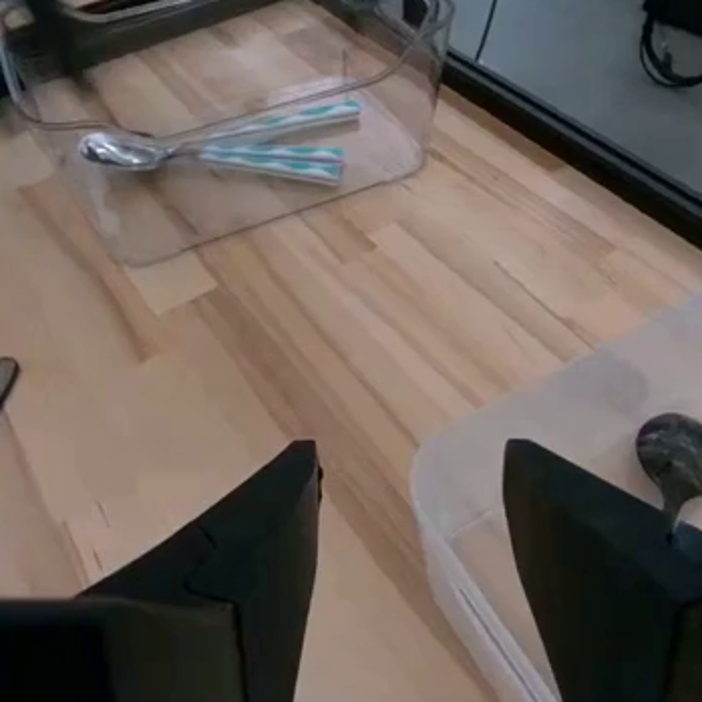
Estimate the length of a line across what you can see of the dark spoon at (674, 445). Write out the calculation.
Real span ≈ 4.2 cm
Endpoints: (660, 414), (699, 496)
Span in pixels = √((699 − 660)² + (496 − 414)²) = 91 px
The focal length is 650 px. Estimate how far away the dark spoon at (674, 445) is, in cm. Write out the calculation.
Depth = focal length × real span / span in pixels = 650 × 4.2 / 91 = 30.0 cm
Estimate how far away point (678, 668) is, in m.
0.061
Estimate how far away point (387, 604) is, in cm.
27.8
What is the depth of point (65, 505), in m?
0.312
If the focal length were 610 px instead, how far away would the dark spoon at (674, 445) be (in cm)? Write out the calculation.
Depth = focal length × real span / span in pixels = 610 × 4.2 / 91 = 28.2 cm
